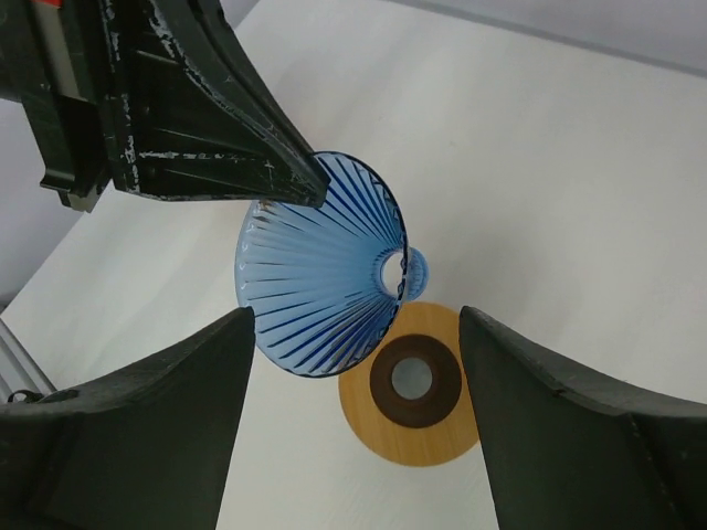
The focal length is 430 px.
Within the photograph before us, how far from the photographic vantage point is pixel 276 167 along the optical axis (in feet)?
0.604

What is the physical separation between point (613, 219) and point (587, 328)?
11.4 cm

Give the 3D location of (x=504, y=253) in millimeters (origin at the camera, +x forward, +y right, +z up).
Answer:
(440, 149, 15)

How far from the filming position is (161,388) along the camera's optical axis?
0.081 metres

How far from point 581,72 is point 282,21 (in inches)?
17.93

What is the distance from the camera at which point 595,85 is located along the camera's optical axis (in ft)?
1.562

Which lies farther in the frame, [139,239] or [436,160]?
[139,239]

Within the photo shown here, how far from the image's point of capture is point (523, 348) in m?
0.101

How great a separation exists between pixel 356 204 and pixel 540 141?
348 mm

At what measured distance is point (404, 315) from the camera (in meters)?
0.340

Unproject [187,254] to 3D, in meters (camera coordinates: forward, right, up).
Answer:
(0.567, -0.225, 0.017)

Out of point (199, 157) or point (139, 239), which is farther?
point (139, 239)

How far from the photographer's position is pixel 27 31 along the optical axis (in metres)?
0.117

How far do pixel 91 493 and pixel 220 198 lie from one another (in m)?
0.147

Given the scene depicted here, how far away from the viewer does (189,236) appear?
0.577 metres

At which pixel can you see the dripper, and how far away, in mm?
(320,276), 217 mm

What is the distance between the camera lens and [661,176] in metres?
0.420
